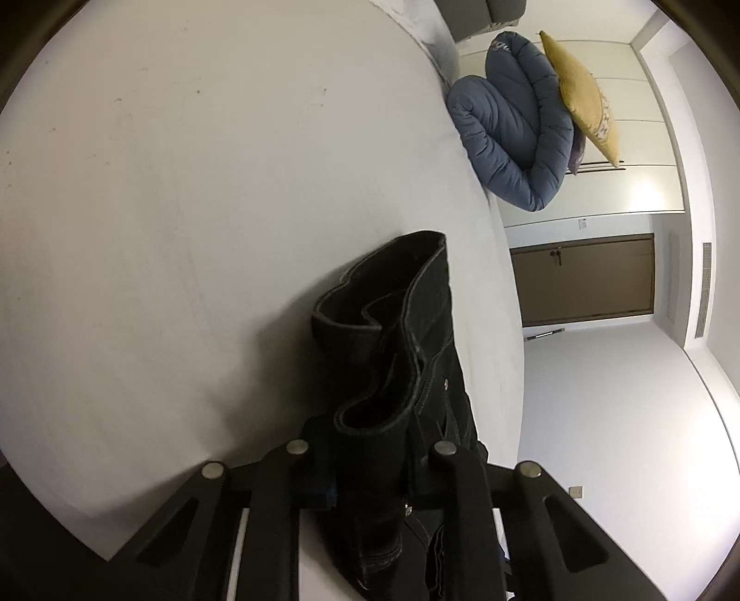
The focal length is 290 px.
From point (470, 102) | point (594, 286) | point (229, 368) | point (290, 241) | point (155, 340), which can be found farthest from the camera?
point (594, 286)

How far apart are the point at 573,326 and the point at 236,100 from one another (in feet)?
10.830

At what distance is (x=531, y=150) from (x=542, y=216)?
1.905 metres

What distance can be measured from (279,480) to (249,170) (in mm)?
122

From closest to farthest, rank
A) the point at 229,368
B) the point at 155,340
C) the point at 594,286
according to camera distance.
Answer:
the point at 155,340 < the point at 229,368 < the point at 594,286

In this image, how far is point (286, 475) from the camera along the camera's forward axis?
0.066 metres

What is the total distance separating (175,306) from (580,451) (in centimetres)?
223.6

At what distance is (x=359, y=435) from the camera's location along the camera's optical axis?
0.075 meters

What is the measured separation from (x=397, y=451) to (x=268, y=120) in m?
0.162

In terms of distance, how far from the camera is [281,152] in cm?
12.6

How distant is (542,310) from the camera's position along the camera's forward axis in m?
2.588

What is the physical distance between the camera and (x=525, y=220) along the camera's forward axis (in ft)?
7.240

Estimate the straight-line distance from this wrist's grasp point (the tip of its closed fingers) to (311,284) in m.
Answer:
0.057

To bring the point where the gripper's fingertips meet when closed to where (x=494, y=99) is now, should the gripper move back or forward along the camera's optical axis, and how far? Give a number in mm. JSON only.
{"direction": "forward", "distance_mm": 404}

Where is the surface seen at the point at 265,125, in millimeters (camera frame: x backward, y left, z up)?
(-116, 53, 99)

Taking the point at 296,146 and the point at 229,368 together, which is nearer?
the point at 229,368

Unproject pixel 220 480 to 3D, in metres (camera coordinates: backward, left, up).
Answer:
(-0.064, 0.043, -0.048)

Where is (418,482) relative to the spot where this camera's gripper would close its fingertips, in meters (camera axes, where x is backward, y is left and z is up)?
(0.062, -0.015, -0.012)

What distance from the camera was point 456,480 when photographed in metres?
0.062

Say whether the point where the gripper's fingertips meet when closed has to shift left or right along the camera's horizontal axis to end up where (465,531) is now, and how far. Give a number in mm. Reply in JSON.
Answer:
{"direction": "right", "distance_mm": 21}

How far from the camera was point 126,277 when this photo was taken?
6.3 cm

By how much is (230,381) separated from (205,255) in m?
0.047

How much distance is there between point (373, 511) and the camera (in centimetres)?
8.2

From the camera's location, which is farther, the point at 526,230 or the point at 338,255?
the point at 526,230

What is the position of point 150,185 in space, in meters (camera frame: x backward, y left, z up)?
(-0.069, 0.076, 0.045)

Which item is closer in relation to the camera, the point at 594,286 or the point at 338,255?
the point at 338,255

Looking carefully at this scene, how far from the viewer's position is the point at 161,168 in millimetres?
72
